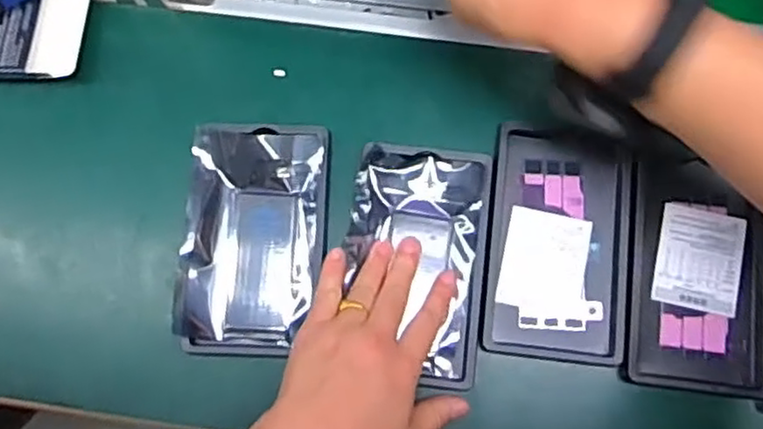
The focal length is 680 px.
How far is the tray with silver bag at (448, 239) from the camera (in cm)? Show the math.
Opposite edges: (446, 150), (424, 386)
True size ~ 16.2 cm
Size in the image = sqrt((446 - 424)**2 + (386 - 150)**2) = 237 px
Depth = focal length * true size / size in the image = 680 * 16.2 / 237 = 46.5 cm
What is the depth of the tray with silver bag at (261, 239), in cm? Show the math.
Opposite edges: (259, 125), (242, 354)
True size ~ 15.8 cm
Size in the image = sqrt((259 - 242)**2 + (354 - 125)**2) = 230 px
Depth = focal length * true size / size in the image = 680 * 15.8 / 230 = 46.7 cm
